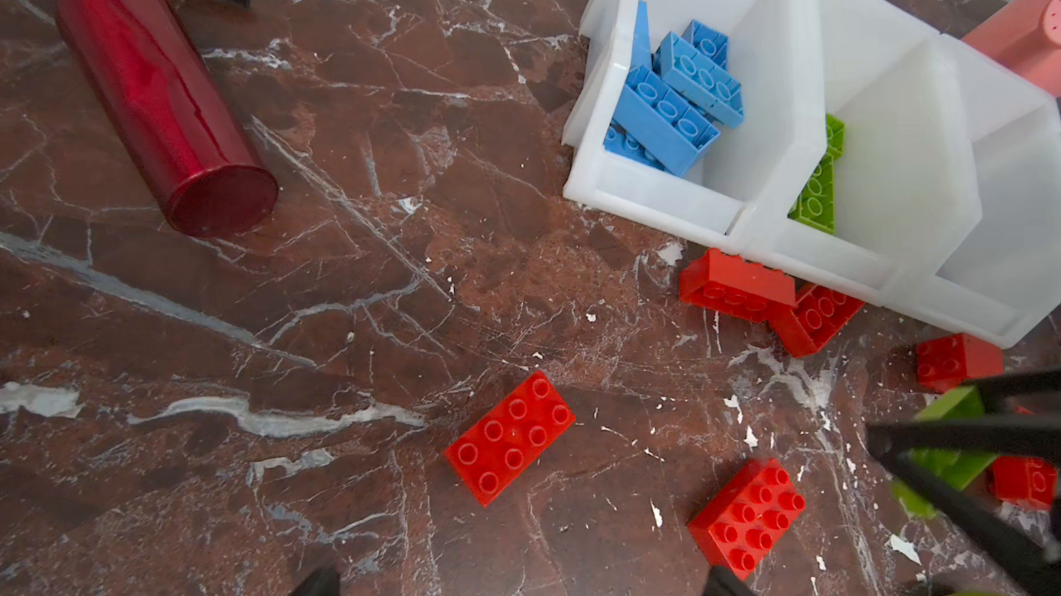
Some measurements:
Roughly how long would you say the red plastic lego brick at pixel (516, 432) is?
Options: 130 millimetres | 31 millimetres | 15 millimetres | 63 millimetres
63 millimetres
will need to grip the red plastic lego brick at pixel (516, 432), how wide is it
Options: 51 millimetres | 82 millimetres | 133 millimetres | 32 millimetres
32 millimetres
Checking: how far is the lime green lego at pixel (951, 464) from my camera right now?
Options: 191 millimetres | 21 millimetres | 91 millimetres | 44 millimetres
191 millimetres
So how far away from us is the red plastic lego brick at pixel (516, 432) in this picture?
Options: 220 millimetres | 73 millimetres | 105 millimetres | 152 millimetres
220 millimetres
